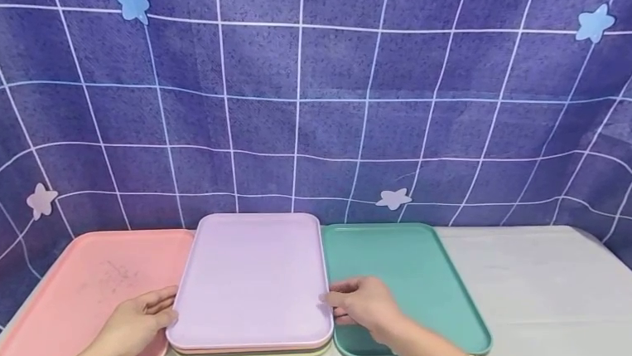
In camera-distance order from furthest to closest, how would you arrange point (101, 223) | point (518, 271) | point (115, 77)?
point (101, 223)
point (518, 271)
point (115, 77)

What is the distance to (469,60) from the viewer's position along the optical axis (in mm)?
587

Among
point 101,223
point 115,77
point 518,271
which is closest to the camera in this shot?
point 115,77

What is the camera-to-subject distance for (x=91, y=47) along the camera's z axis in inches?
21.25

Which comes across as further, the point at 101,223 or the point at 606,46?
the point at 101,223

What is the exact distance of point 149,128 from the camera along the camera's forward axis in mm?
619

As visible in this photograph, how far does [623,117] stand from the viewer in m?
0.664

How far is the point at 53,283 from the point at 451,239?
69.4 centimetres

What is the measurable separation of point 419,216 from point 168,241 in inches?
18.90

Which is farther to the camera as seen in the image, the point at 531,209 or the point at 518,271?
the point at 531,209

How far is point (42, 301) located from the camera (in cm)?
59.5

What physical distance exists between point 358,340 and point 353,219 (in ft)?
0.888

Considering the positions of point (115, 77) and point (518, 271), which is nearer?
point (115, 77)

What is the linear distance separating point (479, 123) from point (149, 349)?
61.1cm

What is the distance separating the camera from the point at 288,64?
1.796ft

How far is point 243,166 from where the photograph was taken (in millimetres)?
664

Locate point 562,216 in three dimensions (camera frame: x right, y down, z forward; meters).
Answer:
(0.494, 0.085, 0.799)

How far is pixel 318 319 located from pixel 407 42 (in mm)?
437

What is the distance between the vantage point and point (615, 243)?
0.739 metres

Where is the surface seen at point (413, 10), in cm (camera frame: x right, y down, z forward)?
(12.5, -23.9, 51.8)

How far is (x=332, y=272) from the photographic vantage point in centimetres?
64.5

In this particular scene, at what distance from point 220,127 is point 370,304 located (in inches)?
14.16

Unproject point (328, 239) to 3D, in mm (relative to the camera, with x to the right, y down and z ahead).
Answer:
(22, 125, 726)
